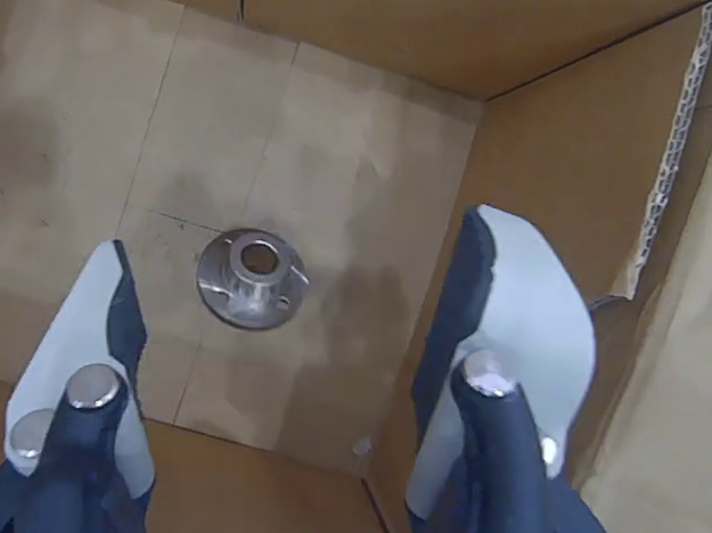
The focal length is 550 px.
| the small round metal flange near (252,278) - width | 6.1 cm |
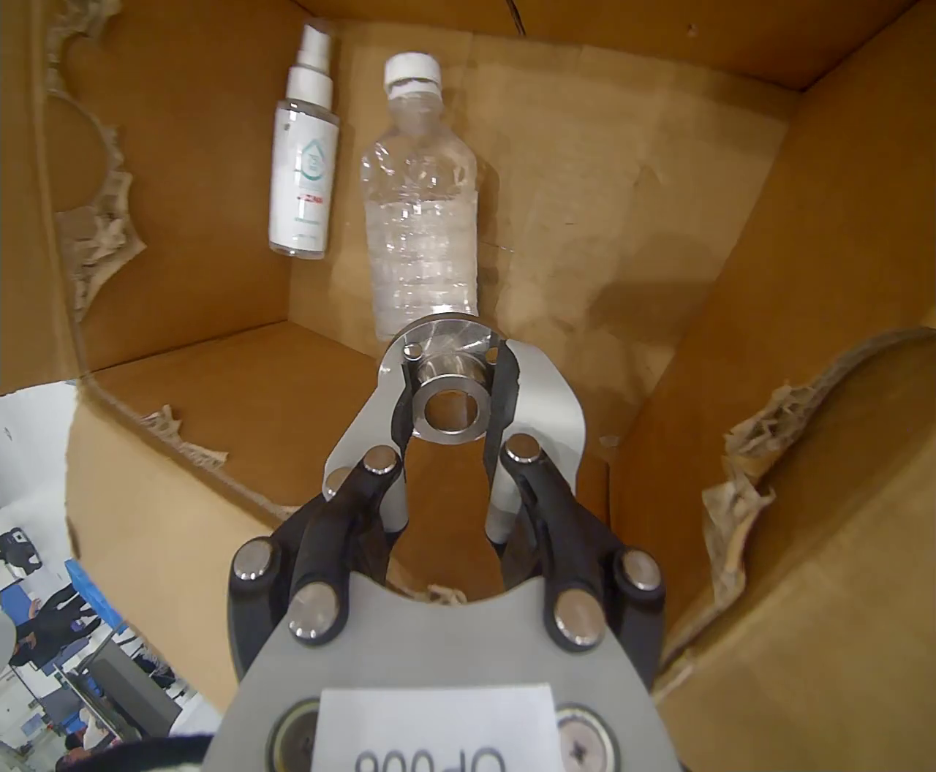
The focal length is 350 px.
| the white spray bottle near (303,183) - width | 4.0 cm |
